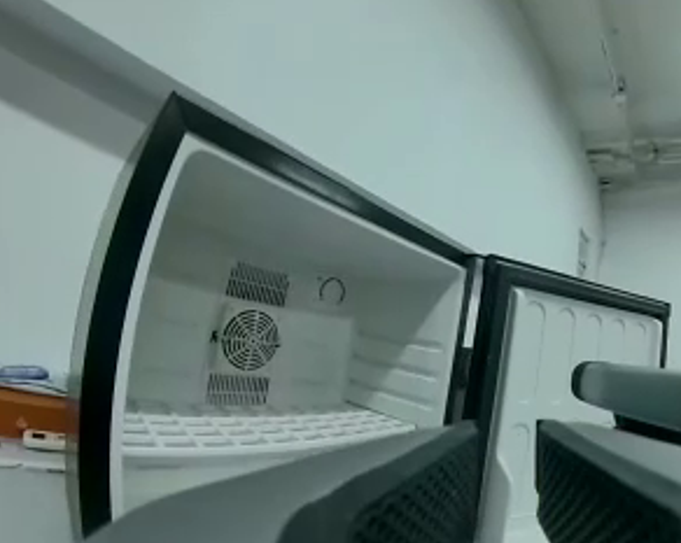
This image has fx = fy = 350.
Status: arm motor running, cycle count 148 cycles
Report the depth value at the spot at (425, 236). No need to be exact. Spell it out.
four hundred thirty-eight millimetres
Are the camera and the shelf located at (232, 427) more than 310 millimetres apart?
yes
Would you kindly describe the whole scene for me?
A small fridge with a dark frame and white interior stands open against a pale wall, with a round vent on its back wall and a white slatted shelf inside. Dark, textured gripper jaws reach in from the bottom of the view. An orange object and a few small items sit at the left edge, and pipes run along the ceiling at the upper right.
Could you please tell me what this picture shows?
It shows a small fridge with its door open and nothing visible on its white shelf, seen from behind a gripper's dark jaws.
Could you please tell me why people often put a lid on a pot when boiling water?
A lid keeps the heat in, so the water boils faster and uses less energy.
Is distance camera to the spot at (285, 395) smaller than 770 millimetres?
yes
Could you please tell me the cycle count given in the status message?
148 cycles
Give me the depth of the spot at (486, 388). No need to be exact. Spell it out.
four hundred thirty millimetres
